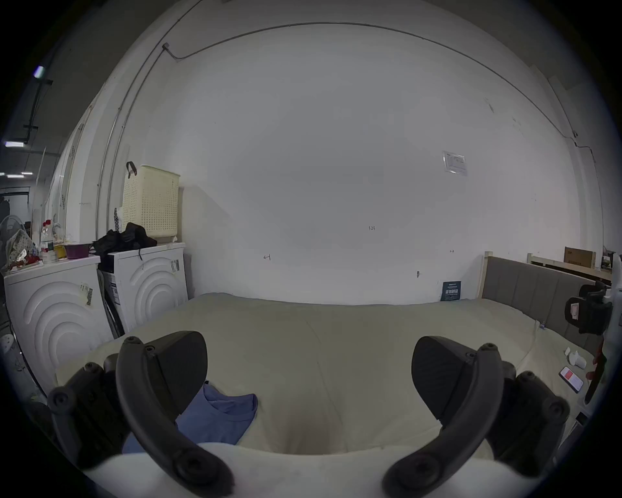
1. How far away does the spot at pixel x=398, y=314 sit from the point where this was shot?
The range from the camera to the spot at pixel x=398, y=314 is 89.6 cm.
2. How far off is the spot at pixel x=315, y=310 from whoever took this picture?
Along the camera's viewing axis, the spot at pixel x=315, y=310 is 98.3 cm out.
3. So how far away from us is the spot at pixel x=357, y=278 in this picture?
The spot at pixel x=357, y=278 appears at a camera distance of 110.1 cm.
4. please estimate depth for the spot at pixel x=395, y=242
The spot at pixel x=395, y=242 lies at roughly 106.4 cm from the camera.
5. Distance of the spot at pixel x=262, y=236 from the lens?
From the lens, the spot at pixel x=262, y=236 is about 113.0 cm away.
